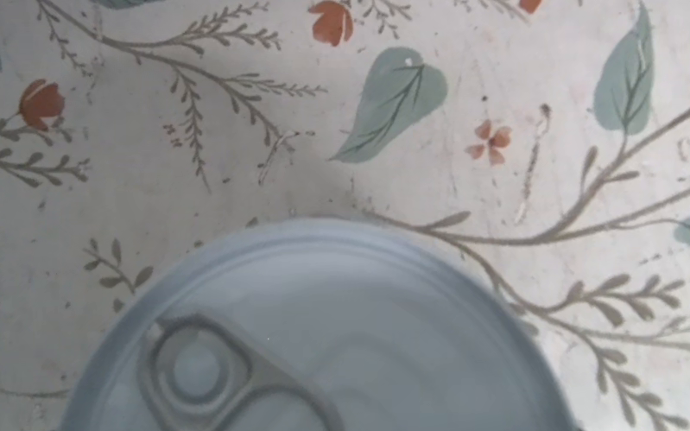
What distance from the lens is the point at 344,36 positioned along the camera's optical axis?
147 mm

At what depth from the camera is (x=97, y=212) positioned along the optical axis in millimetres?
144

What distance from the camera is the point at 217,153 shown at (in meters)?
0.145

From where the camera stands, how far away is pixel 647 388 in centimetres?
15.1

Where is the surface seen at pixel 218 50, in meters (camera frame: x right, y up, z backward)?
(-0.033, 0.040, -0.145)

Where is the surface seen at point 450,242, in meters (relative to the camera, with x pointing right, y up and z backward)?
(0.025, -0.005, -0.148)

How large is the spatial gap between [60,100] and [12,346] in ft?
0.190

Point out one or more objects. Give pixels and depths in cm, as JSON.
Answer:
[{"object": "mat", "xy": [648, 151], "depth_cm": 15.1}]

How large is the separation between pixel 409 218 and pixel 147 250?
2.59 inches

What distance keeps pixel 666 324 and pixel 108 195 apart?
0.460 ft

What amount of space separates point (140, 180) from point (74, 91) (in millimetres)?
28

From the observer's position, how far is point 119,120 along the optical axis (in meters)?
0.144

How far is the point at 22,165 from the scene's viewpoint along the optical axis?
143 mm

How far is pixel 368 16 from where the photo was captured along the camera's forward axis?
14.7 centimetres

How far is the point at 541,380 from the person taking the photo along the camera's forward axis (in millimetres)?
81
